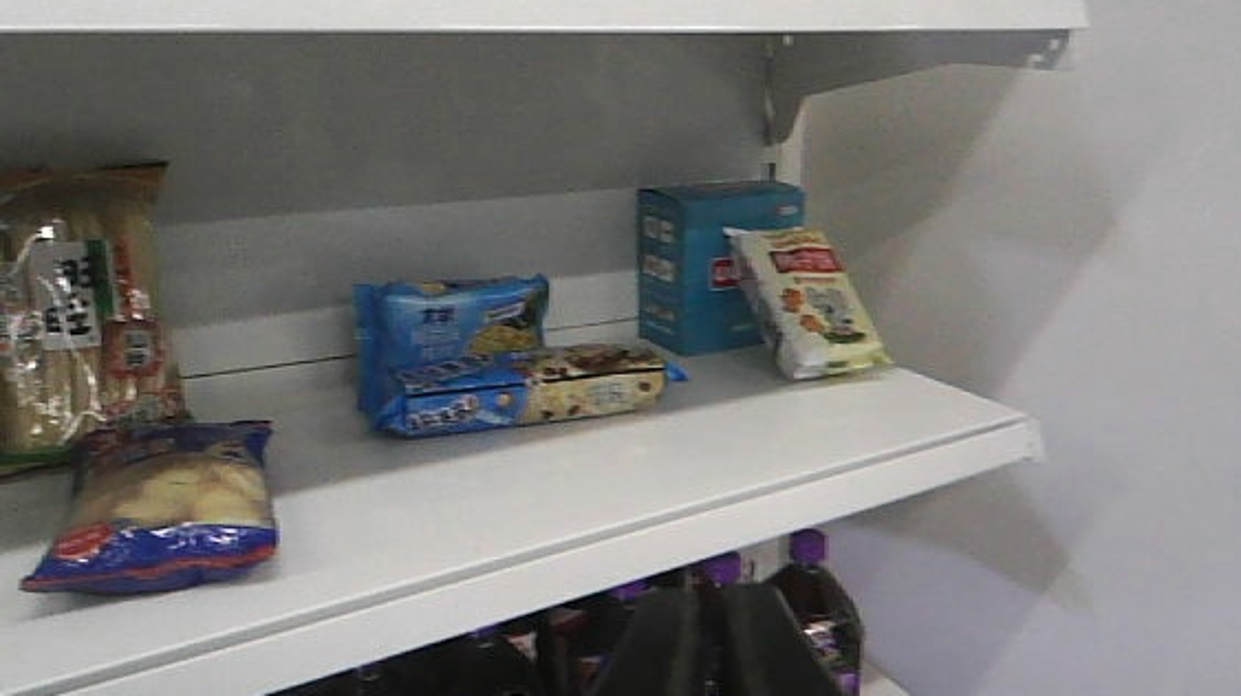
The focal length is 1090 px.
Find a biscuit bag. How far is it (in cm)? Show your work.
Position in the image: (84, 353)
Endpoints: (77, 174), (92, 427)
Span in the image = √((92 - 77)² + (427 - 174)²) = 253 px
True span ≈ 16.7 cm
Distance = focal length × true span / span in the image = 1090 × 16.7 / 253 = 71.9 cm
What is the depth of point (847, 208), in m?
1.19
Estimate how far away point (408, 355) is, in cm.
84.2
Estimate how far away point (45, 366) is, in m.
0.71
